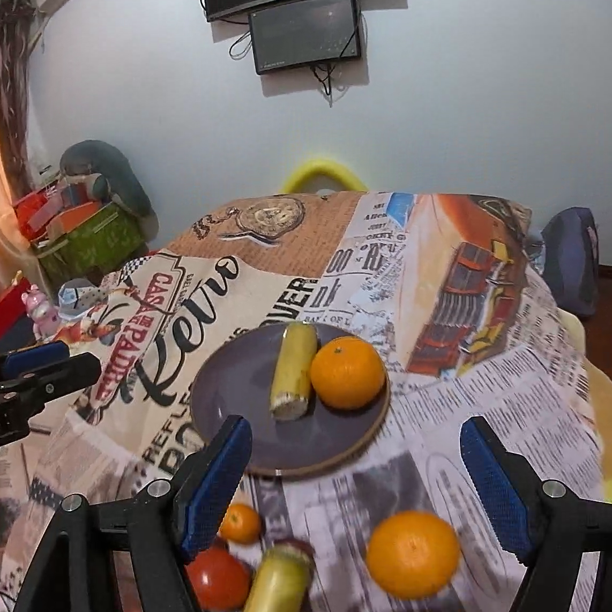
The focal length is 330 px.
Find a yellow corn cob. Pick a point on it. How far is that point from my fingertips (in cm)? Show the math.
Where the fingertips would meet: at (357, 429), depth: about 12.9 cm
Yellow corn cob: at (290, 386), depth: about 28.8 cm
Forward = object depth - fingertip depth = 28.8 - 12.9 = 15.9 cm
Right of the fingertips: about -5.7 cm
Down from the fingertips: about 0.6 cm
Straight-line distance = sqrt(forward^2 + right^2 + down^2) = sqrt(15.9^2 + (-5.7)^2 + 0.6^2) = 16.9 cm
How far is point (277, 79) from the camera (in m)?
0.96
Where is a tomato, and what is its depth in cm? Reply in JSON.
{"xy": [219, 579], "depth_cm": 15.8}
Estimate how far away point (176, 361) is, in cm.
36.6
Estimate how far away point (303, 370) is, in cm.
30.4
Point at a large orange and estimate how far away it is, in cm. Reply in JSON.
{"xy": [412, 550], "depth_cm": 17.3}
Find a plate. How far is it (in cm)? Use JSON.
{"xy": [234, 383], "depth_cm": 32.7}
